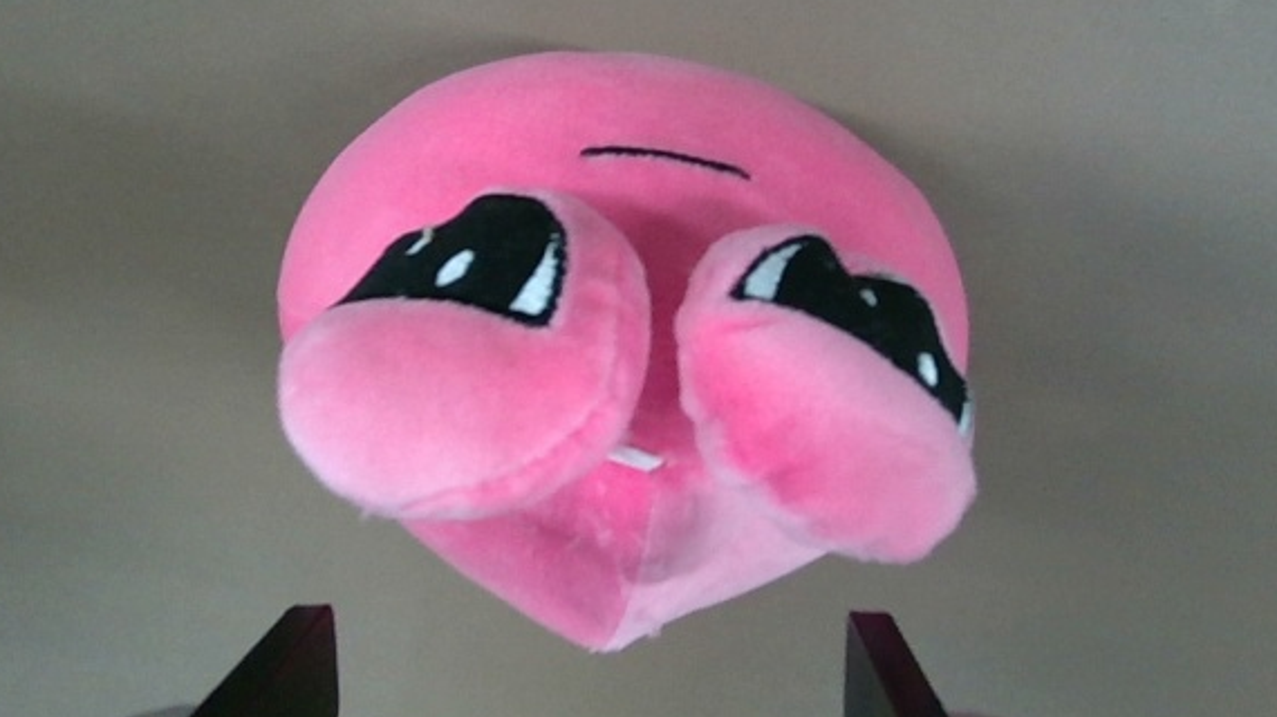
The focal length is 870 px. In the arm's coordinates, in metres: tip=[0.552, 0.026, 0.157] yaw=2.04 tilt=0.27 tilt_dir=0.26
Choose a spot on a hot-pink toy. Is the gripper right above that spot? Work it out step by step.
Hot-pink toy: pixel (623, 323)
Spot straight below the gripper: (613, 546)
Offset right in the image ≈ 0.005 m
Offset up in the image ≈ 0.063 m
Image right, in the arm's axes = (cos(yaw), sin(yaw)) = (cos(2.04), sin(2.04)) = (-0.452, 0.892)
Image up, in the arm's axes = (-sin(yaw), cos(yaw)) = (-0.892, -0.452)
Move = offset right × image right + offset up × image up = 0.005 × (-0.452, 0.892) + 0.063 × (-0.892, -0.452) = (-0.058, -0.024) m
New position = tip + move = (0.552, 0.026) + (-0.058, -0.024) = (0.494, 0.002) m
Distance to move = √((-0.058)² + (-0.024)²) = 0.063 m
Lined up (within 0.02 m)? 0.063 ≥ 0.02, so no
